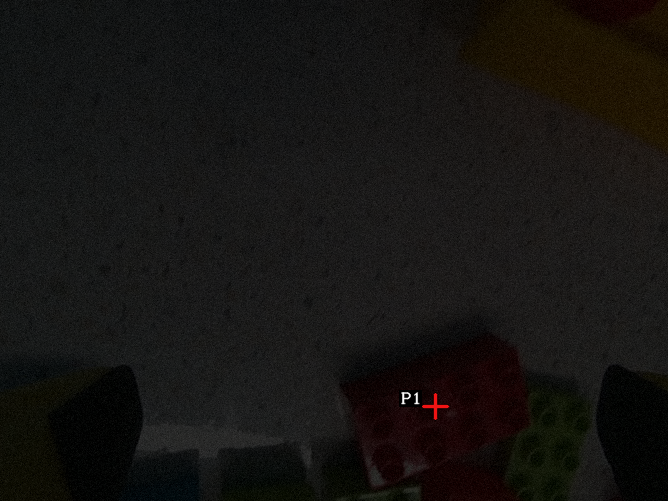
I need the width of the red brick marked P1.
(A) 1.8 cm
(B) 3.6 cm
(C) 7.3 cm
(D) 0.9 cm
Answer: (B) 3.6 cm
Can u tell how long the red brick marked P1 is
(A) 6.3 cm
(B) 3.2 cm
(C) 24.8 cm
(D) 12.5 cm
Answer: (A) 6.3 cm
